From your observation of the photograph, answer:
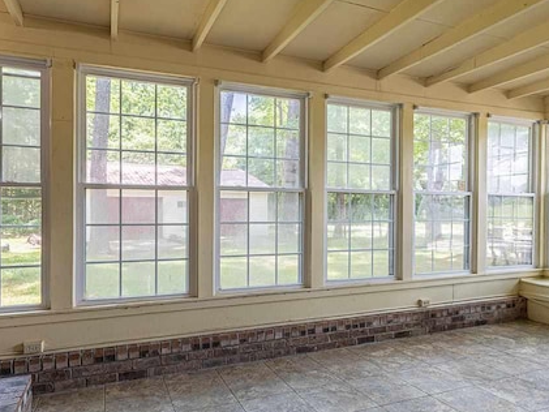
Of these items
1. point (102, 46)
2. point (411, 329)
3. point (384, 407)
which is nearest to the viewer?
point (384, 407)

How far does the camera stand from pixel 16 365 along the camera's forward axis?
9.21 feet

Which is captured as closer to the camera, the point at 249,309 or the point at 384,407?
the point at 384,407

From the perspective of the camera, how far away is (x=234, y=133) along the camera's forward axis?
3655 mm

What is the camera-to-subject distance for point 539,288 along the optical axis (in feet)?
15.9

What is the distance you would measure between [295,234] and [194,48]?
77.6 inches

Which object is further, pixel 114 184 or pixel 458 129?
pixel 458 129

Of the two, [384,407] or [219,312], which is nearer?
[384,407]

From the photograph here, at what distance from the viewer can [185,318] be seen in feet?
11.0

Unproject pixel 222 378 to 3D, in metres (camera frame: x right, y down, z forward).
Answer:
(-0.44, 1.46, 3.14)

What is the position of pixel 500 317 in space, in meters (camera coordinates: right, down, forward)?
(2.86, 1.42, 4.86)

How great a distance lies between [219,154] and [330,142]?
1.22 meters

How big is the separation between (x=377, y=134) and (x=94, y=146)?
291cm

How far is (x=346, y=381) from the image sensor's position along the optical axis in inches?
122

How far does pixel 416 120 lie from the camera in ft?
14.8

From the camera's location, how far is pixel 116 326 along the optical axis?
312 cm

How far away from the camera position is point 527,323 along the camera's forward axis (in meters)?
4.80

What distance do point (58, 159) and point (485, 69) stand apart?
4.34 metres

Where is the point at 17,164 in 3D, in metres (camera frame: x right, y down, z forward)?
(-2.01, -0.32, 2.94)

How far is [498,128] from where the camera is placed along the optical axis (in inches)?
197

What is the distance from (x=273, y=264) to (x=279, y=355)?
88cm

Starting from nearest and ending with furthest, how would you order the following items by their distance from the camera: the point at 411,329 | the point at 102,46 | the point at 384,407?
the point at 384,407, the point at 102,46, the point at 411,329

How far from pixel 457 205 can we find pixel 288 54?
2759mm
